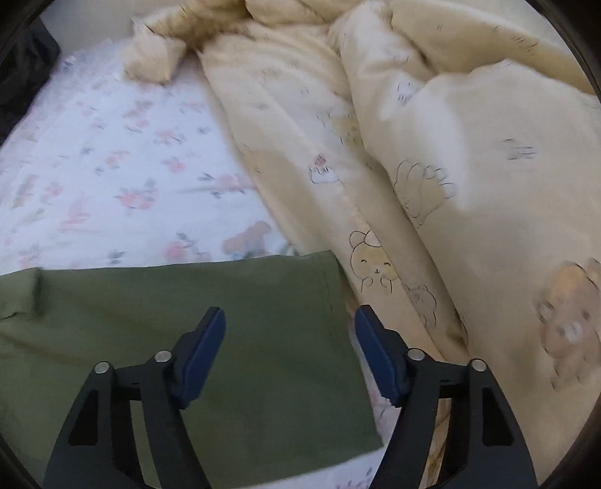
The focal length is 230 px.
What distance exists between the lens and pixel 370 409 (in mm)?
170

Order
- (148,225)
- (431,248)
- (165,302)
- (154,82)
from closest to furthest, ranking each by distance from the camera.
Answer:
1. (431,248)
2. (165,302)
3. (148,225)
4. (154,82)

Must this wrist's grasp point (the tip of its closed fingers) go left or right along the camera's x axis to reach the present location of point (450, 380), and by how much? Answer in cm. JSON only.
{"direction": "right", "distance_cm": 5.5}

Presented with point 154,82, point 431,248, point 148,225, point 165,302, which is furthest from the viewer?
point 154,82

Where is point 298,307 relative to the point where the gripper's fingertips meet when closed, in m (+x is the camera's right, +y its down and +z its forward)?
(0.006, 0.013, 0.067)

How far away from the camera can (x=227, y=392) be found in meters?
0.15

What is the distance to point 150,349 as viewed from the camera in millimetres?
153

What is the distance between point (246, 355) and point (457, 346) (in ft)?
0.61

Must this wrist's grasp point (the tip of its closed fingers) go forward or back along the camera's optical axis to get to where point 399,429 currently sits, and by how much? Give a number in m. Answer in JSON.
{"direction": "back", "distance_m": 0.087}

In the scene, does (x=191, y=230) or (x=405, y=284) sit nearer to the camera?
(x=405, y=284)

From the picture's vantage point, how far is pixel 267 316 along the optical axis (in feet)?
0.63

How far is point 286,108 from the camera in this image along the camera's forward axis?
0.763ft

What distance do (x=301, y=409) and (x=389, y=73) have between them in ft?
1.07

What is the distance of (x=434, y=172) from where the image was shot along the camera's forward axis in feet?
0.41

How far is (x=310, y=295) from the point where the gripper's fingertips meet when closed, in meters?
0.07

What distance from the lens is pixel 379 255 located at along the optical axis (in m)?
0.19

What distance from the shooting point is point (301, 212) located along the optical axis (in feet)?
0.74

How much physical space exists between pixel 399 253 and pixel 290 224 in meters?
0.11

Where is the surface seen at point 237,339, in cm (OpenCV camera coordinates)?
(-4.4, 7.3, 17.8)

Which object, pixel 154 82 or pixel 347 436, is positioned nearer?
pixel 347 436

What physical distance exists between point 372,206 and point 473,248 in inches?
3.93

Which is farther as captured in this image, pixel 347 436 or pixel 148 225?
pixel 148 225

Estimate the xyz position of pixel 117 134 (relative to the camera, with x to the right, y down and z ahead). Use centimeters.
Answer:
(-27.7, -18.5, 25.7)

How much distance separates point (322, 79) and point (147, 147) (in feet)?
0.84

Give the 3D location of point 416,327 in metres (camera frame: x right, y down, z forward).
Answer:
(0.112, 0.068, 0.177)

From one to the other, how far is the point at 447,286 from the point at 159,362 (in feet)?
0.60

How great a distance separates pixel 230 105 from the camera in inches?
10.79
